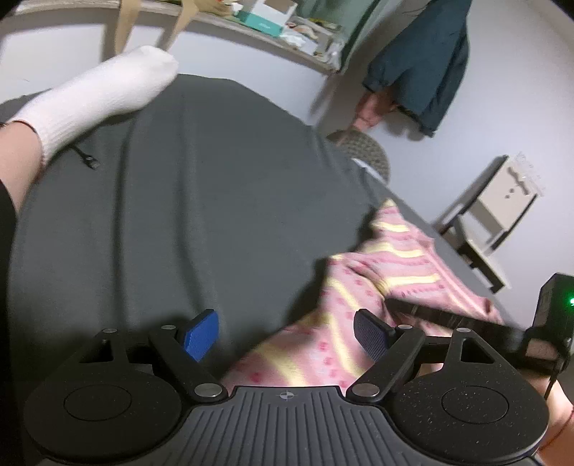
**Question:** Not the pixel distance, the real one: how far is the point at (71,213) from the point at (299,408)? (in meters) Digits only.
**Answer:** 0.215

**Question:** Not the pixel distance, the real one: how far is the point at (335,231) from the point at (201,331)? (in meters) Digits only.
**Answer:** 0.243

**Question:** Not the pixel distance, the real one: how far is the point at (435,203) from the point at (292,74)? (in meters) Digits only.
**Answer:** 1.238

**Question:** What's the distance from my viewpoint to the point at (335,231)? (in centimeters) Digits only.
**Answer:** 33.0

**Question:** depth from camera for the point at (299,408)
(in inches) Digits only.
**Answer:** 2.1

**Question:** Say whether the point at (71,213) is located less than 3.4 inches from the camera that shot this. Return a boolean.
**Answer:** false

